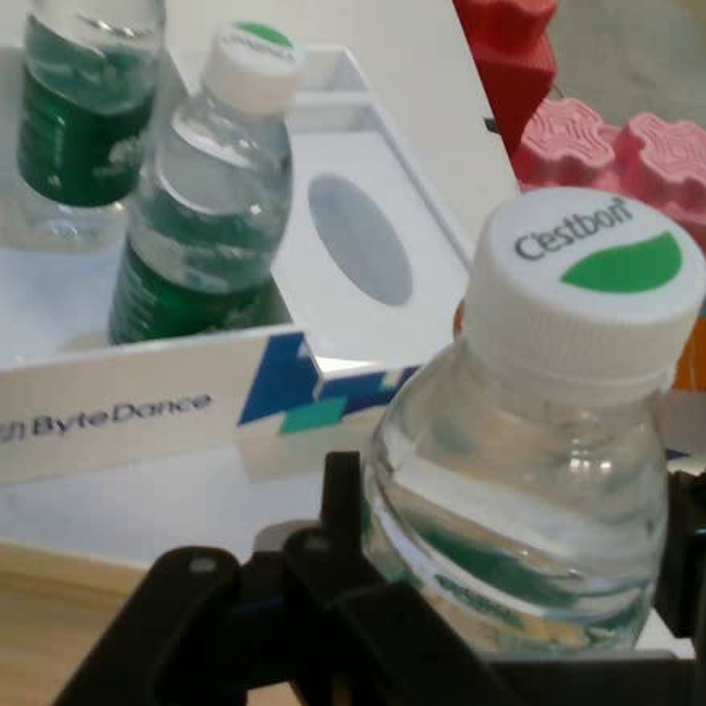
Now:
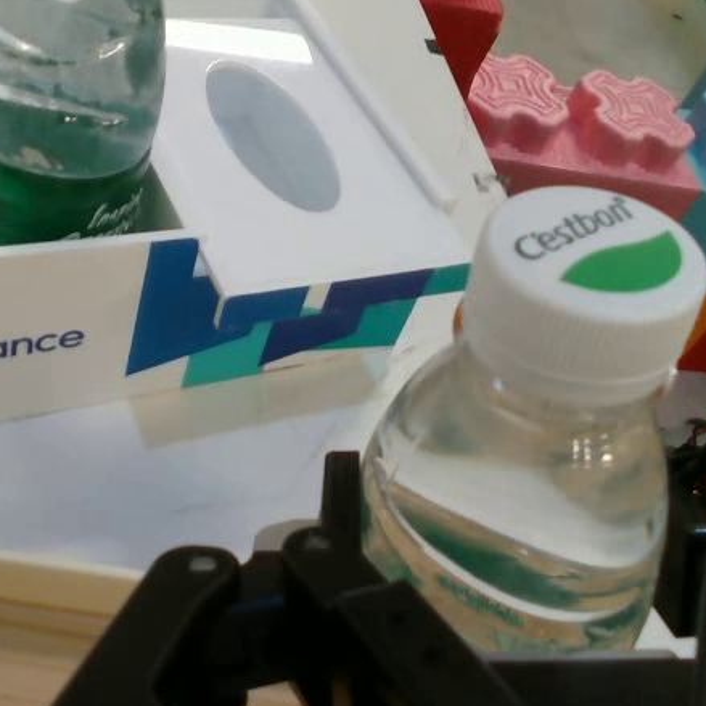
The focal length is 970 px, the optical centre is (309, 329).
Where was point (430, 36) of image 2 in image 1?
[488, 114]
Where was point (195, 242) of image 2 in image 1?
[302, 334]
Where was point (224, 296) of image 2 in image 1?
[323, 378]
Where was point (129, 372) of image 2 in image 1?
[240, 423]
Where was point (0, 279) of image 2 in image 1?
[160, 363]
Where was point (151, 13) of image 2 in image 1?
[283, 179]
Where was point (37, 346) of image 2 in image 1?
[177, 407]
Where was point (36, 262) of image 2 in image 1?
[186, 351]
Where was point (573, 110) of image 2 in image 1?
[618, 152]
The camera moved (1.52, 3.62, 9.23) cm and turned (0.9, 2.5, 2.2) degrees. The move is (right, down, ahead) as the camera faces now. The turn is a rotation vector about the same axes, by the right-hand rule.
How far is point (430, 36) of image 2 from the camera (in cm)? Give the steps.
In image 1: (488, 114)
Lens distortion: small
Without the rotation = (488, 114) rotated by (-0.9, -2.5, -2.2) degrees = (436, 126)
Parallax in y = 126 - 36 = 90 px
Pixels from centre = 126 - 329 = -203 px
Depth = (focal length × move down - pixels from centre × move ahead) / parallax = (970 × 3.62 - (-203) × 9.23) / 90 = (3511.4 - (-1873.69)) / 90 = 5385.09 / 90 = 59.8 cm
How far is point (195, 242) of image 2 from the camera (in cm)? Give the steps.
In image 1: (302, 334)
Lens distortion: small
Without the rotation = (302, 334) rotated by (-0.9, -2.5, -2.2) degrees = (260, 350)
Parallax in y = 350 - 242 = 108 px
Pixels from centre = 350 - 329 = 21 px
Depth = (focal length × move down - pixels from centre × move ahead) / parallax = (970 × 3.62 - 21 × 9.23) / 108 = (3511.4 - 193.83) / 108 = 3317.57 / 108 = 30.7 cm
